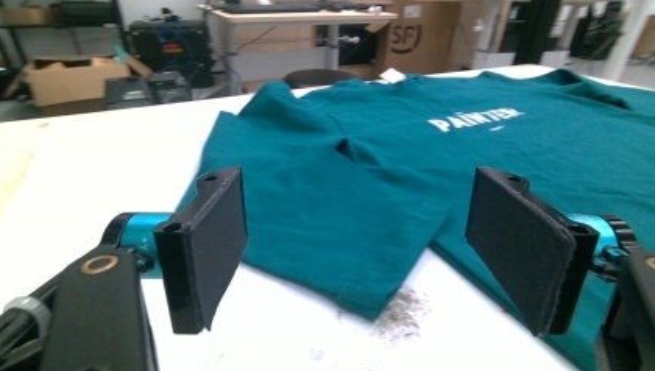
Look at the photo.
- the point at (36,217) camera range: 20.3 centimeters
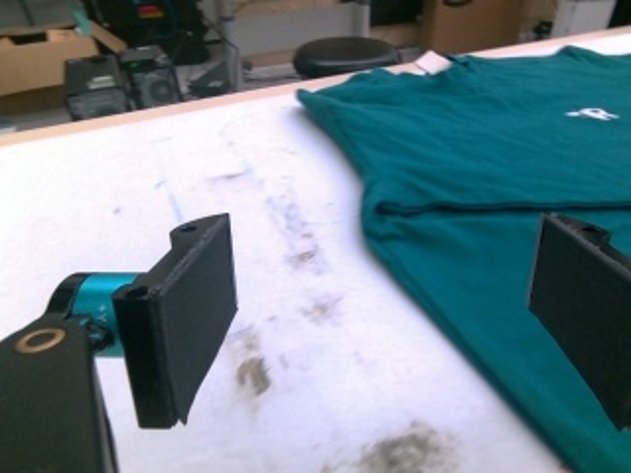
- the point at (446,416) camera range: 15.0 centimeters
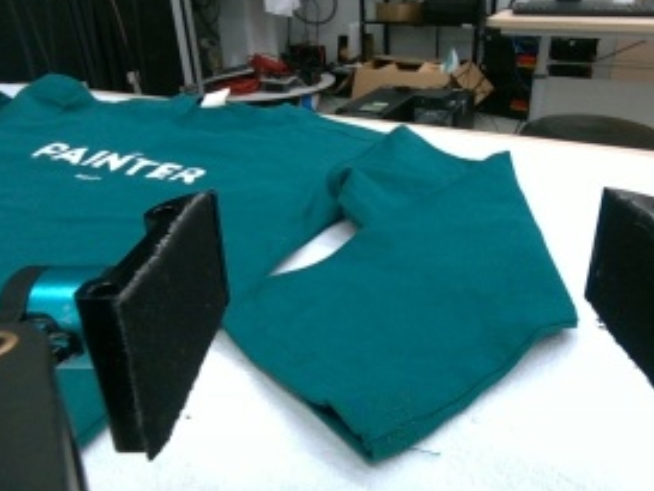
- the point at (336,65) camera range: 279.4 centimeters
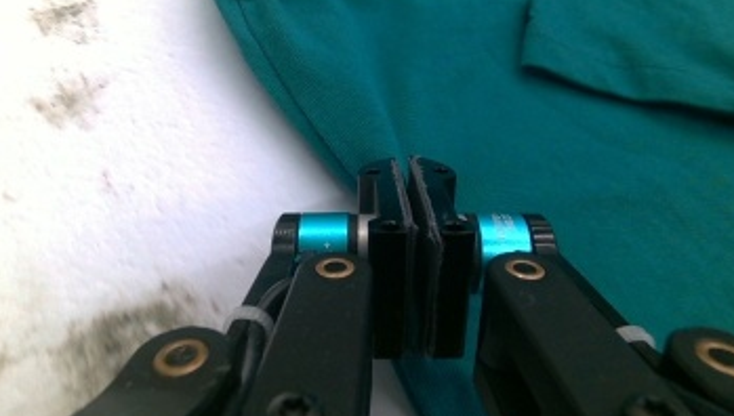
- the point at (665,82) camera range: 15.2 centimeters
